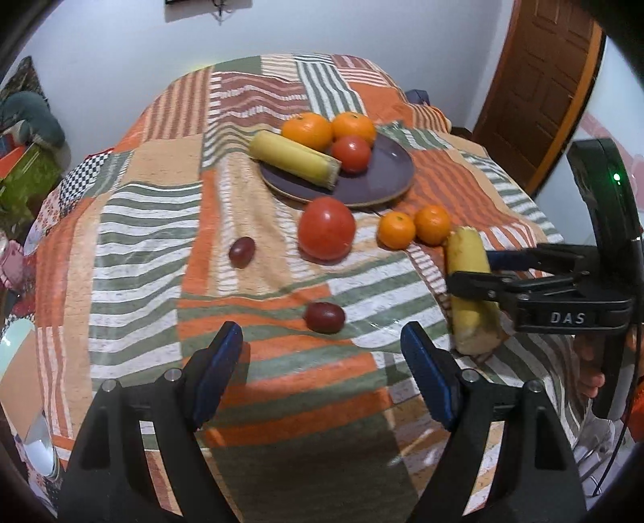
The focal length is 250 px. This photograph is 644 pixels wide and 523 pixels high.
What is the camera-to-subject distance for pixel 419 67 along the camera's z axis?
3.916 ft

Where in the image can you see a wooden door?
(535, 89)

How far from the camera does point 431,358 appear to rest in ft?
0.27

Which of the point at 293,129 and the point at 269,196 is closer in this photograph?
the point at 269,196

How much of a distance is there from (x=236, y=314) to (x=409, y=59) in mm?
1749

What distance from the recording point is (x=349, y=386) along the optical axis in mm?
120

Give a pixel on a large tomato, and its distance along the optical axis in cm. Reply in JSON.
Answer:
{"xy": [326, 227], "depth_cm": 18.1}

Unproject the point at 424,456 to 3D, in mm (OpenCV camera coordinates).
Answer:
(55, 108, 94)

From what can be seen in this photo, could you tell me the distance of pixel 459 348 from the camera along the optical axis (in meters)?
0.14

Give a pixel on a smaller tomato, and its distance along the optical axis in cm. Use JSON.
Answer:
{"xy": [351, 154], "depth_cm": 26.2}

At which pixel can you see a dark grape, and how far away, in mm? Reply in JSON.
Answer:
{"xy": [324, 317], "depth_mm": 157}

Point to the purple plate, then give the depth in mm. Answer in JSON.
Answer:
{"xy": [387, 177], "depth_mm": 279}

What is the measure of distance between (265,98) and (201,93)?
13.3cm

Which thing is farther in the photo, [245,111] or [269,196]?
[245,111]

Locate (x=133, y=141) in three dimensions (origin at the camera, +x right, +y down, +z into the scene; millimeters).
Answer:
(-323, -200, 291)

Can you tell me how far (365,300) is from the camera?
178 millimetres

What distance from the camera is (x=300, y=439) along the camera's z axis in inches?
4.01

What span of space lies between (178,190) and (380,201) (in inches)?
9.37

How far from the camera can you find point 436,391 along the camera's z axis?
69 mm

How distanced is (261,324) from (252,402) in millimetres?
52

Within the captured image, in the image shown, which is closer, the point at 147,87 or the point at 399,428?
the point at 399,428

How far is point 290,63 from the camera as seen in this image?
1.497 ft
